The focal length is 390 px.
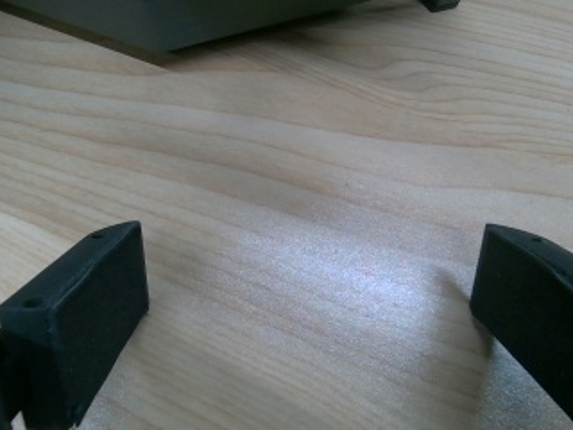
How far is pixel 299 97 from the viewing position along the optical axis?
0.099 meters

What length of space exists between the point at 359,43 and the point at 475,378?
0.290ft

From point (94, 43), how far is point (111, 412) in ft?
0.313

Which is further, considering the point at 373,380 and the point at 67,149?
the point at 67,149

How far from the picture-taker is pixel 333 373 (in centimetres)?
6.8

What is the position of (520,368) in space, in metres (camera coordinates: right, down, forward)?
(0.040, 0.026, 0.068)

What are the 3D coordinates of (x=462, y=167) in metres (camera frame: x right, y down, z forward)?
(0.041, -0.011, 0.091)

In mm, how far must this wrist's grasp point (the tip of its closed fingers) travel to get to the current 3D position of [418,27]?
70

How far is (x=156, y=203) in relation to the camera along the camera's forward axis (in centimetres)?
8.3

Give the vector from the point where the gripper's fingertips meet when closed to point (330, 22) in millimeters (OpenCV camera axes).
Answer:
(7, -63, 2)

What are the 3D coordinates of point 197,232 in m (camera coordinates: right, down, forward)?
(-0.018, 0.004, 0.080)

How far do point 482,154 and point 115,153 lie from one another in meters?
0.086

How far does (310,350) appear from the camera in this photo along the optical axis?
7.0cm

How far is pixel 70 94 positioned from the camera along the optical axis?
0.097 meters

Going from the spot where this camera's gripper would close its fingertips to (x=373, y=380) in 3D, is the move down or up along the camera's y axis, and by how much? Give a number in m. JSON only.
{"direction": "down", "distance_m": 0.022}

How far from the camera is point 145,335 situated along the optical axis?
0.069 metres

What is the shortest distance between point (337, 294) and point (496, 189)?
4.5cm

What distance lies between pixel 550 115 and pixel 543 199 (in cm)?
2.7

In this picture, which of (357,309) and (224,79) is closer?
(357,309)

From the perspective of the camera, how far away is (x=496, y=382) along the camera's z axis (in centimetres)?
6.8

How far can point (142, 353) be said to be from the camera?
68mm

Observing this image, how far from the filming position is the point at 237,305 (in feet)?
0.240

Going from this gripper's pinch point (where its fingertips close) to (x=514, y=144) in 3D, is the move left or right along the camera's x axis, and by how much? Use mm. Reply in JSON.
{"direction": "right", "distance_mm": 49}

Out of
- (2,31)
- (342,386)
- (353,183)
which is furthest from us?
(2,31)

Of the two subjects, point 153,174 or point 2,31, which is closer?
point 153,174

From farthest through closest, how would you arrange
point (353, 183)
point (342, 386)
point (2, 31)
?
point (2, 31)
point (353, 183)
point (342, 386)

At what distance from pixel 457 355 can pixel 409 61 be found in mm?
77
